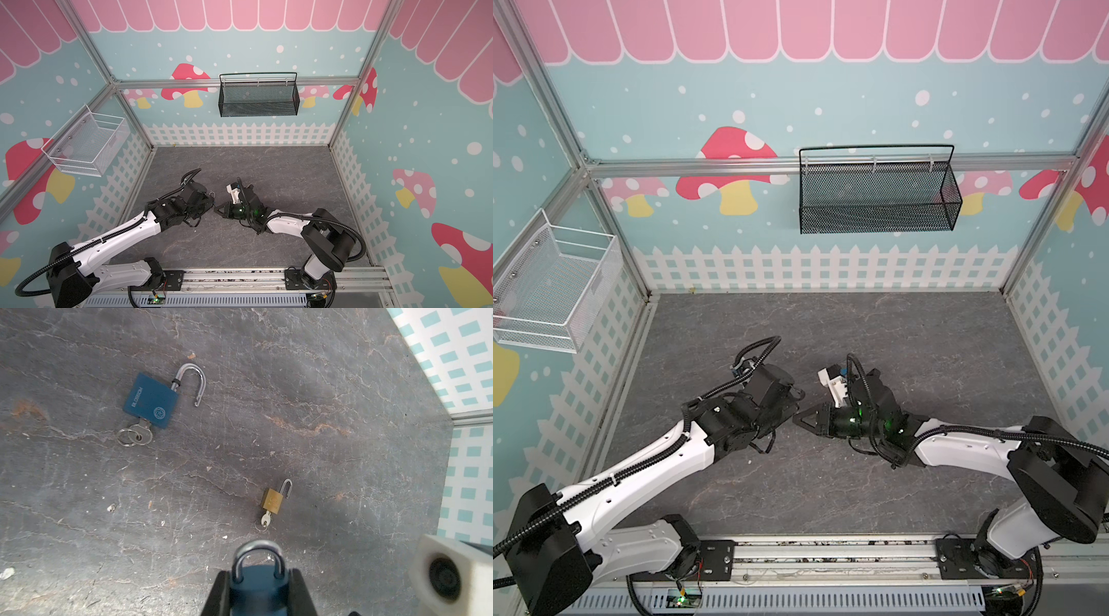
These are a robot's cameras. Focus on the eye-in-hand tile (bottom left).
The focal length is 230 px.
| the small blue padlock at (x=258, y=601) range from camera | 8cm |
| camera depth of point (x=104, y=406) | 20cm |
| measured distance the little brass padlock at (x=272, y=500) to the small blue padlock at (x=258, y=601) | 21cm |
